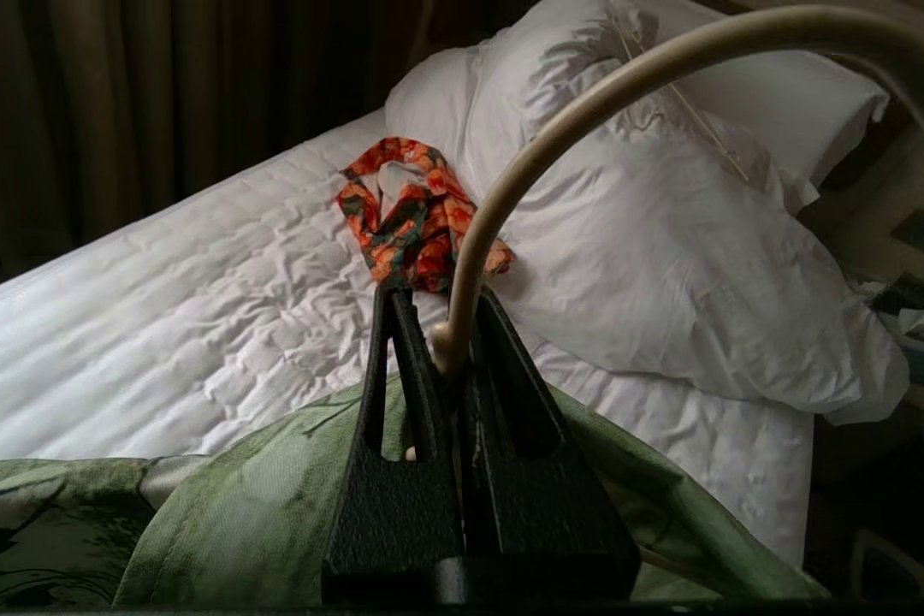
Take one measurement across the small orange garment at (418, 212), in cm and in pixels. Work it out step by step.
Physical span ≈ 22.8 cm
Opposite edges: (361, 248), (460, 186)
Span in the image = √((460 - 361)² + (248 - 186)²) = 117 px
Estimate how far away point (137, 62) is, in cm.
153.2
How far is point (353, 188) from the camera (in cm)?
113.4
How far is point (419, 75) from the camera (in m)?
1.310
